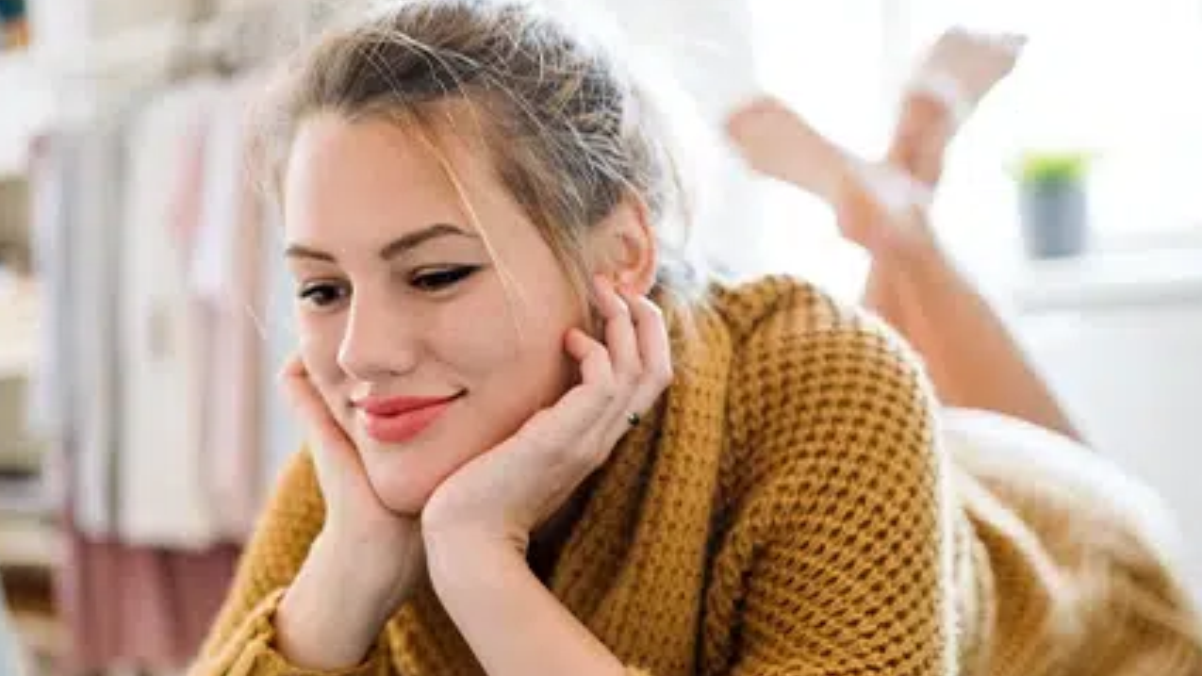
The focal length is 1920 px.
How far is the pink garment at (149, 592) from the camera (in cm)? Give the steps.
Opposite edges: (59, 573), (234, 573)
Actual span ≈ 33.5 cm
Apparent span = 234 - 59 = 175 px
Distance = focal length · actual span / apparent span = 1920 · 33.5 / 175 = 367.5 cm
